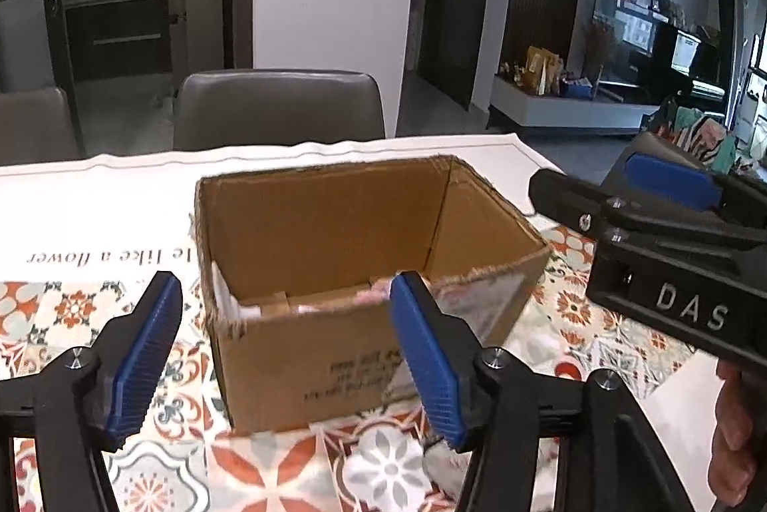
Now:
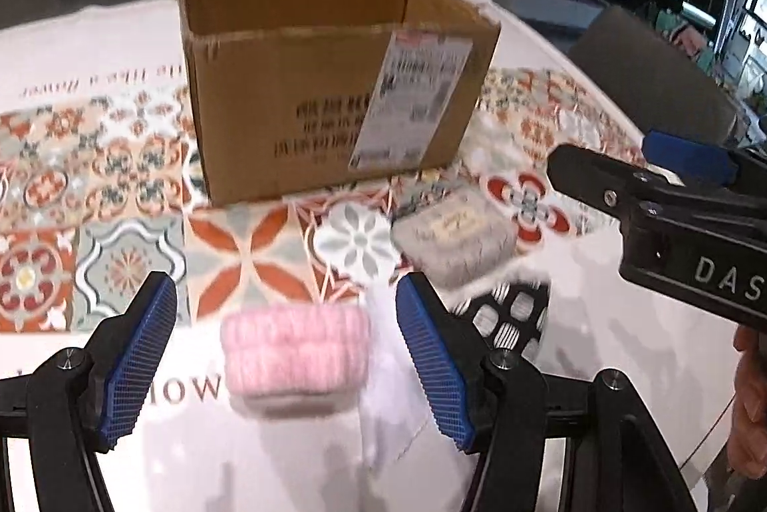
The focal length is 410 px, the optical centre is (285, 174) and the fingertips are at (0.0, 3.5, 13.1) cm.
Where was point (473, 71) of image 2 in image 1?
[521, 295]
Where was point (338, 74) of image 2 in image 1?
[378, 335]
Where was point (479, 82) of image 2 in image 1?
[524, 302]
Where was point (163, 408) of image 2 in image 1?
out of view
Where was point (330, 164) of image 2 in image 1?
[362, 398]
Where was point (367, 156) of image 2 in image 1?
[401, 388]
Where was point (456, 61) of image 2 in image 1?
[504, 295]
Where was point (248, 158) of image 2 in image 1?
[276, 405]
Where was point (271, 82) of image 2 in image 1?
[303, 351]
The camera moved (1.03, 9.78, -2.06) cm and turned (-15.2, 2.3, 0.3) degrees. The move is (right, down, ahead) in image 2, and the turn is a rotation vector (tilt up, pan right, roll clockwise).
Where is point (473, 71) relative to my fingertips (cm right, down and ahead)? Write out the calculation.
In image 1: (521, 295)
Lens distortion: too large to triangulate
Depth by eye: about 29.0 cm
Right of the camera: about 14.7 cm
Down from the camera: about -8.0 cm
Offset = (right, down, depth) - fingertips = (14.7, -8.0, 29.0) - (0.0, 3.5, 13.1) = (14.7, -11.5, 15.9) cm
Would closing now pinch that exact spot? no
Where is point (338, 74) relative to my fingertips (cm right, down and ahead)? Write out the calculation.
In image 1: (378, 335)
Lens distortion: too large to triangulate
Depth by eye: about 26.4 cm
Right of the camera: about 3.5 cm
Down from the camera: about -6.6 cm
Offset = (right, down, depth) - fingertips = (3.5, -6.6, 26.4) - (0.0, 3.5, 13.1) = (3.5, -10.1, 13.3) cm
Would closing now pinch that exact spot? no
